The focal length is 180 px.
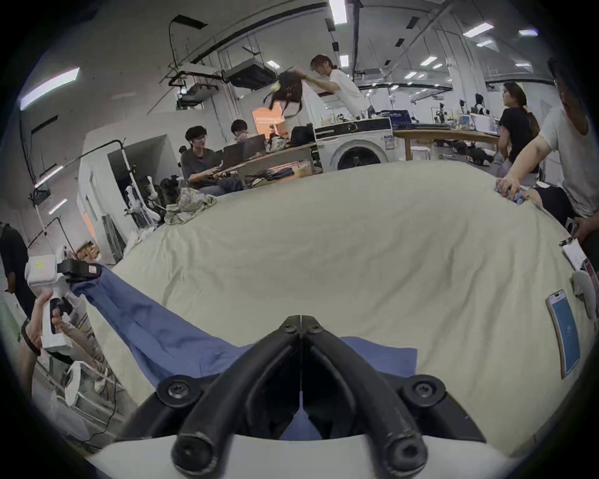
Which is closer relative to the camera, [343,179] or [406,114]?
[343,179]

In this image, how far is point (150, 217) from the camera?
2.332 metres

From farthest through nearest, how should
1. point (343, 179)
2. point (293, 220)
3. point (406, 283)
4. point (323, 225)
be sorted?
1. point (343, 179)
2. point (293, 220)
3. point (323, 225)
4. point (406, 283)

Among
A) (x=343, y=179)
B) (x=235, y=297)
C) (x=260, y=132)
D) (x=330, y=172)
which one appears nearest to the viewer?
(x=235, y=297)

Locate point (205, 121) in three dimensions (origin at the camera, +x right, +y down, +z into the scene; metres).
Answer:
(-3.146, -3.957, 4.506)

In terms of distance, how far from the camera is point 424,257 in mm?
247

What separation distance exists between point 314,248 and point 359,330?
7.60 inches

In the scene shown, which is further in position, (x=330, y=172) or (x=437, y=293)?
(x=330, y=172)

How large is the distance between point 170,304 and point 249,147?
5.392 feet

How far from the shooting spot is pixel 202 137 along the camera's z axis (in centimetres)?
144.5

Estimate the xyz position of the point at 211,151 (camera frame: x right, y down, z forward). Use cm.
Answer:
(-99.4, -99.4, 167.8)

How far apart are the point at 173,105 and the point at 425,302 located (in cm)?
702.7

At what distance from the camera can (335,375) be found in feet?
0.202

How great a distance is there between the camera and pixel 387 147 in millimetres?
1090

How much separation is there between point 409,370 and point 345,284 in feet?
0.501

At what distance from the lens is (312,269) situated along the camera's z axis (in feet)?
0.991

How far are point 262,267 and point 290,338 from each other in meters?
0.268

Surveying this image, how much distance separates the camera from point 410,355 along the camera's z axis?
0.448 feet

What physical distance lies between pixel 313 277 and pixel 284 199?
1.547 feet

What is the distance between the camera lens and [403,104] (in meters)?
4.966

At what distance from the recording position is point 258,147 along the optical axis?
1585mm

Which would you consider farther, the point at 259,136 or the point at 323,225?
the point at 259,136

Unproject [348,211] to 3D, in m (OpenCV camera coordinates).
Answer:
(0.130, -0.076, 0.459)
